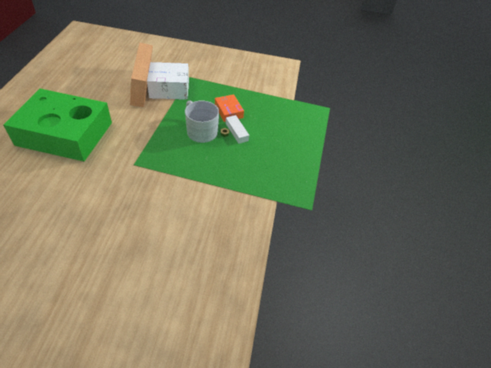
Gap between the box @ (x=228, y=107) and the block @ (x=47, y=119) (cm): 25.9 centimeters
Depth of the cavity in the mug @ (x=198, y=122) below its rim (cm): 5.7 centimeters
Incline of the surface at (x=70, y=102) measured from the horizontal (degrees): 1°
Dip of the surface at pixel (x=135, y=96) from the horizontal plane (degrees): 90°
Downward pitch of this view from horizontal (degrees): 49°
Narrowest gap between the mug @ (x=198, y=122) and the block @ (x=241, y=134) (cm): 2.9 centimeters
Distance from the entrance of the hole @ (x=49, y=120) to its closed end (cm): 1.0 centimeters
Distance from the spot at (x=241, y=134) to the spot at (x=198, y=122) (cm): 11.0 centimeters
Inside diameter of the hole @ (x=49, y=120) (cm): 4.6 centimeters
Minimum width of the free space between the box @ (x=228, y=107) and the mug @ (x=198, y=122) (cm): 2.9 centimeters
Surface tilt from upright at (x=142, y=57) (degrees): 79°
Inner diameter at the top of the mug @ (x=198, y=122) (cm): 7.4 centimeters
